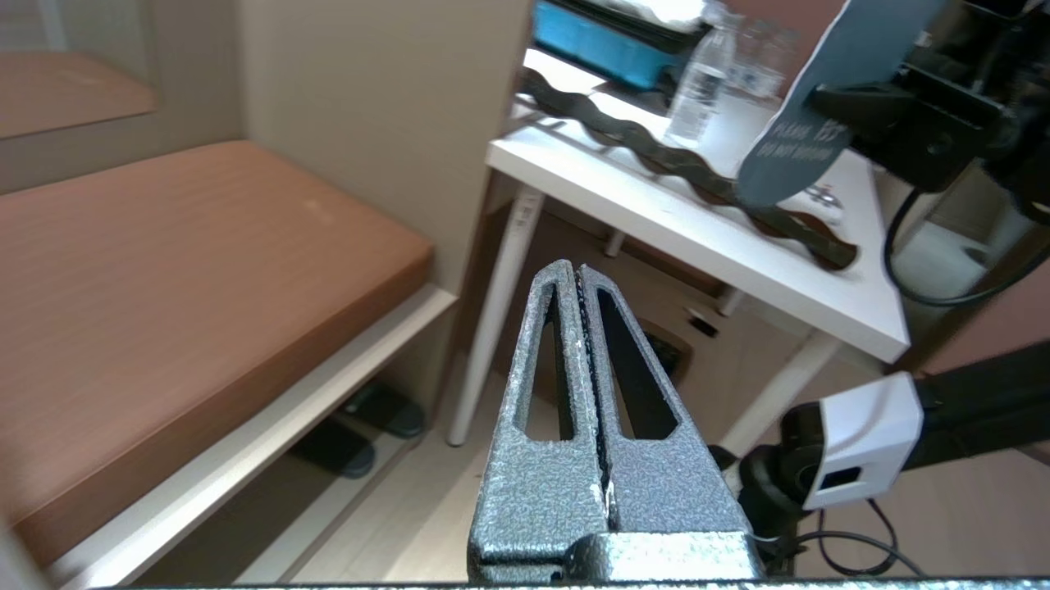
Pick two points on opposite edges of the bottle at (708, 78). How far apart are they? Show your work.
Actual span: about 6.4 cm
Endpoints: (685, 70), (724, 84)
Apparent span = sqrt((724 - 685)^2 + (84 - 70)^2) = 41 px
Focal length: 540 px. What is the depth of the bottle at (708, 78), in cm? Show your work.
Depth = focal length * actual span / apparent span = 540 * 6.4 / 41 = 84.3 cm
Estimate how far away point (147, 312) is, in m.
0.586
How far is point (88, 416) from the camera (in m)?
0.478
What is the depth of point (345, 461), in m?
0.963
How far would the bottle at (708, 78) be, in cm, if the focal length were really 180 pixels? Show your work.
Depth = focal length * actual span / apparent span = 180 * 6.4 / 41 = 28.1 cm
